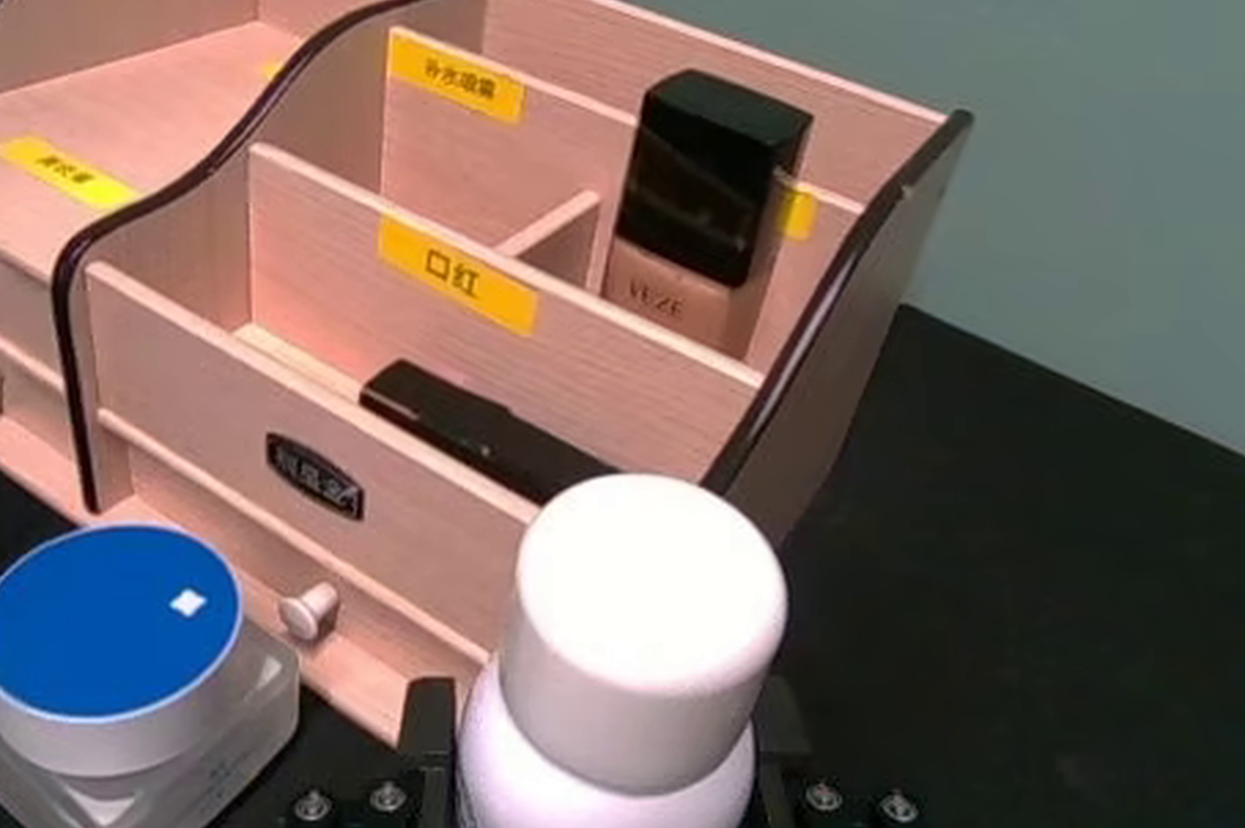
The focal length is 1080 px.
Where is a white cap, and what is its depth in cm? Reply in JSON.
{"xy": [648, 623], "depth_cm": 12.3}
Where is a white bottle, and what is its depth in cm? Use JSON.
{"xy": [604, 741], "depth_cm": 12.4}
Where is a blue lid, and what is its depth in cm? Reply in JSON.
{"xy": [111, 618], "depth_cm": 22.7}
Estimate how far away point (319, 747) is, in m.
0.27
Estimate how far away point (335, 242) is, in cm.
29.4
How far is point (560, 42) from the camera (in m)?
0.36
